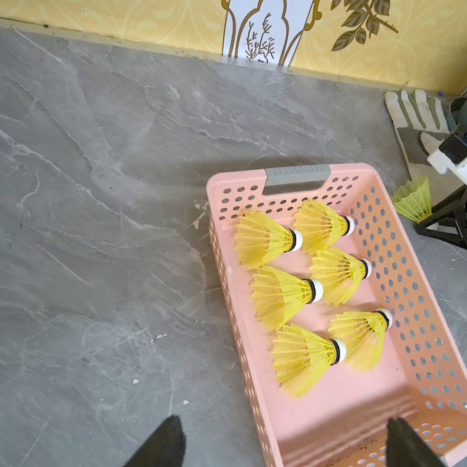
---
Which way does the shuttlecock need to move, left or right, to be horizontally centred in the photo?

Left.

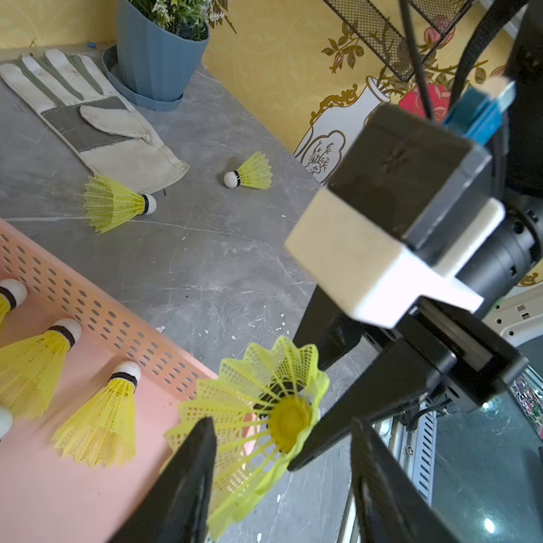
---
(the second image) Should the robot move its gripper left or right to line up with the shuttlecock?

Left.

